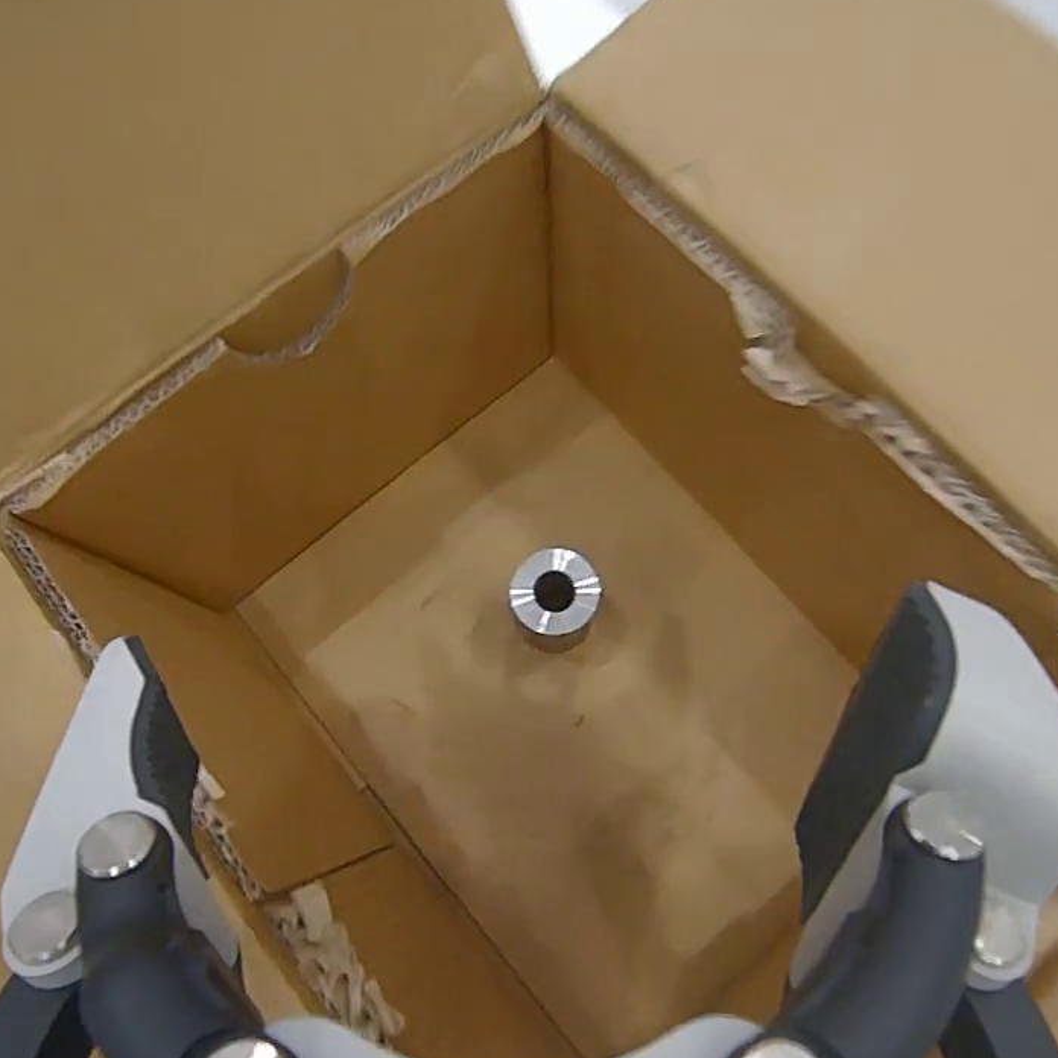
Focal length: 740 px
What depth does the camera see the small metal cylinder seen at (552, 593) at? Looks like 323 millimeters.
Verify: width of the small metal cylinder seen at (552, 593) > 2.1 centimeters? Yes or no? Yes
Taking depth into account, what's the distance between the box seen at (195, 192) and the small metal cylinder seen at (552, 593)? About 197 millimeters.
